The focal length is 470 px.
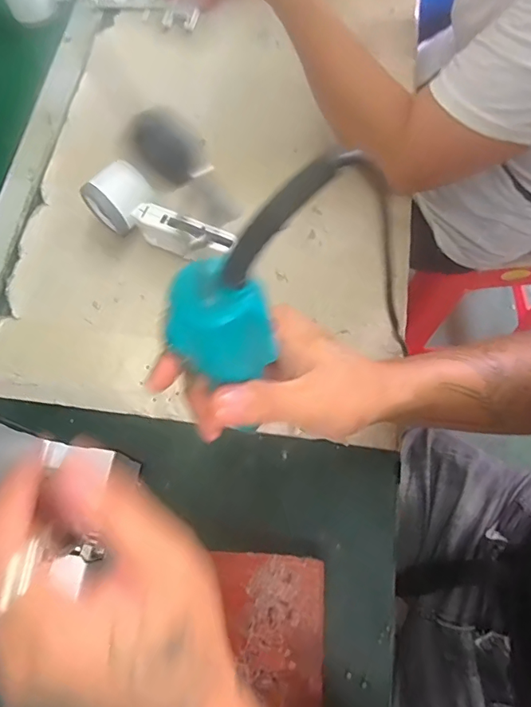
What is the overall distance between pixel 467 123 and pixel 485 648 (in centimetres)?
48.7

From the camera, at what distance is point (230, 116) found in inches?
21.77

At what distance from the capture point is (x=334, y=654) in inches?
14.38

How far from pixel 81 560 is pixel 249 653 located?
7.82 inches

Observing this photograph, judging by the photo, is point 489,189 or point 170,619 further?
point 489,189

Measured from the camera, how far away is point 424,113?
42.6cm

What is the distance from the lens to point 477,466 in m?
0.54

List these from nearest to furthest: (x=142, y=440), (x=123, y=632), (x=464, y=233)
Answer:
(x=123, y=632)
(x=142, y=440)
(x=464, y=233)

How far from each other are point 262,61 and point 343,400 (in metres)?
0.50

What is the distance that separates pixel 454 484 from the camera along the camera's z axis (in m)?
0.54

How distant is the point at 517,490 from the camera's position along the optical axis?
0.54 metres

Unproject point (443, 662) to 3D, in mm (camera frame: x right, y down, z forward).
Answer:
(178, 310, 470)

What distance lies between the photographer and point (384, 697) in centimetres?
35.0

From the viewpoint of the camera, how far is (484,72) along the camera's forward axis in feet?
1.28

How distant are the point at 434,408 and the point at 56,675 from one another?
0.853 feet

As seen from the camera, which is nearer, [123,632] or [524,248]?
[123,632]

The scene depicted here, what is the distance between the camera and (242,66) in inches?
22.83

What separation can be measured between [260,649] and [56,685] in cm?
18.6

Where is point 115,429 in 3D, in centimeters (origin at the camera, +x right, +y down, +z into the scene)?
(-13.6, 6.9, 42.4)

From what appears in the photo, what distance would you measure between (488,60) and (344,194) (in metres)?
0.17

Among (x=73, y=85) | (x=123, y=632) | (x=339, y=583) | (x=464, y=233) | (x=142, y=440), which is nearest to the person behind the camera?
(x=123, y=632)

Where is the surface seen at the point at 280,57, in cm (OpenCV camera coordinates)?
(1.8, -36.1, 57.2)
